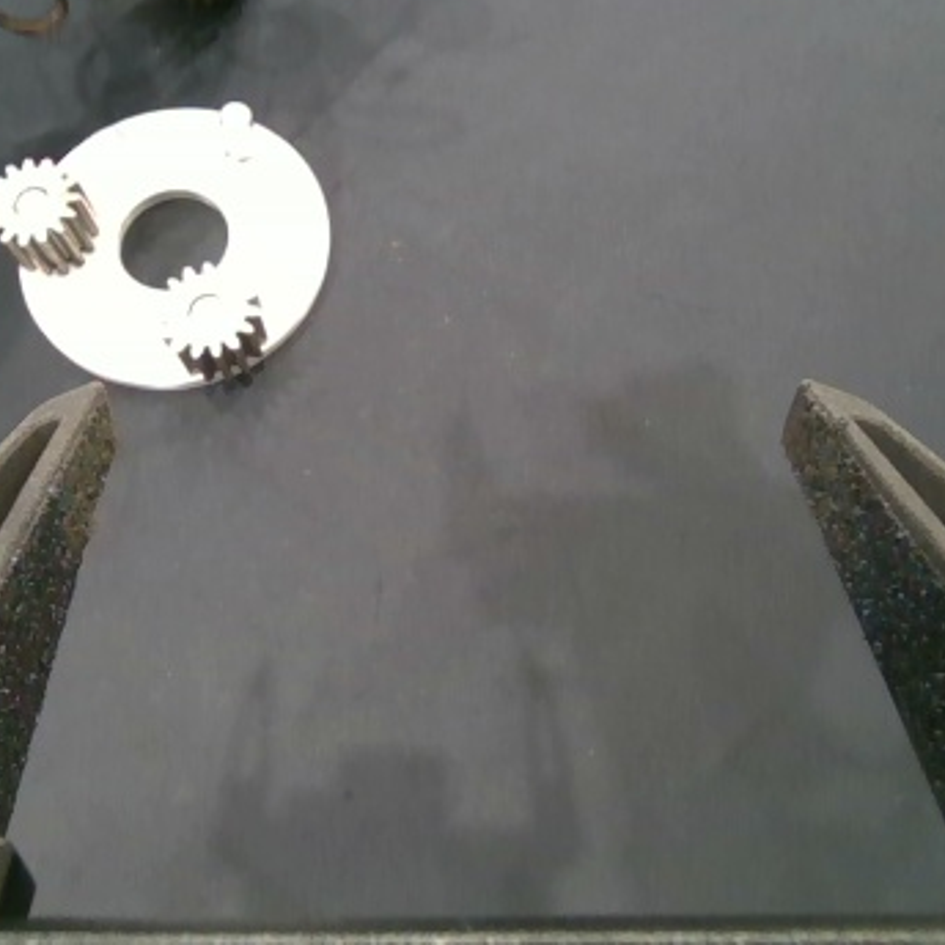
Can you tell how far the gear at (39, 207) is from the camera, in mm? ~377 mm
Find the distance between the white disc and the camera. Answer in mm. ~413 mm
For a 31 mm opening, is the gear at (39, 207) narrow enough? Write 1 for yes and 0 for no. 0
